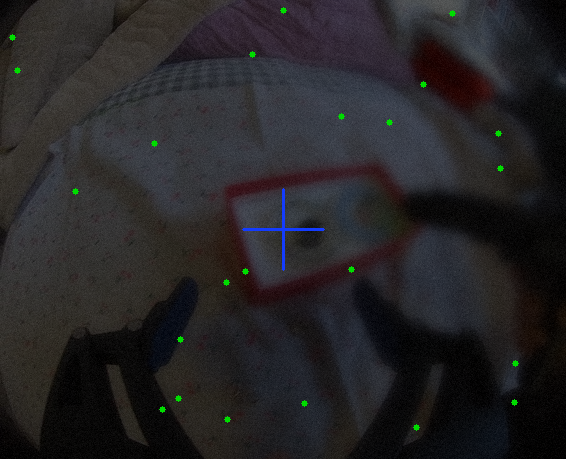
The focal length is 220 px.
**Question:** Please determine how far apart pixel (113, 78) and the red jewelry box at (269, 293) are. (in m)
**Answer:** 0.489 meters

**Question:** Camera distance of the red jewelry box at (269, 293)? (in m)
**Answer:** 0.144 meters

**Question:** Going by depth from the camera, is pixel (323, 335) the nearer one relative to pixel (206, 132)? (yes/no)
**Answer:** Yes

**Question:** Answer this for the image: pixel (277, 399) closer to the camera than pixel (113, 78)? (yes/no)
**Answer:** Yes

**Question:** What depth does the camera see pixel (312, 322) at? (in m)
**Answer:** 0.176 meters

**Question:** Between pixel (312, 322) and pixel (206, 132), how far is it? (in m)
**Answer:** 0.266 meters

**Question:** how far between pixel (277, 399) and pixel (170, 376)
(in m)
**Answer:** 0.092 meters

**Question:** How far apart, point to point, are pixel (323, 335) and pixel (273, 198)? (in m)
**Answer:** 0.131 meters

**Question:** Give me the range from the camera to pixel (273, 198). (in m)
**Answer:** 0.195 meters

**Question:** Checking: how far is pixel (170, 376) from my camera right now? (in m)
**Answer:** 0.133 meters

